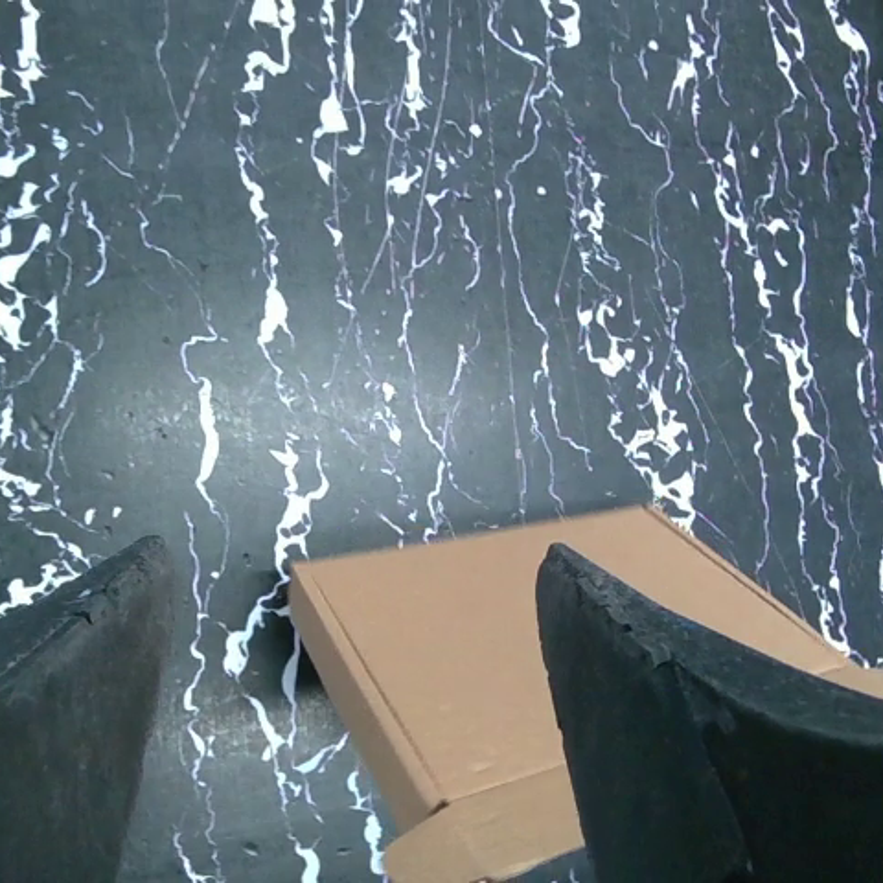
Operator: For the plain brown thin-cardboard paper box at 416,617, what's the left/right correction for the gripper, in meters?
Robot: 0.023 to the right
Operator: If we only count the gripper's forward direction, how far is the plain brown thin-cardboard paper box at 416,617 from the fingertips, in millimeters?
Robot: 78
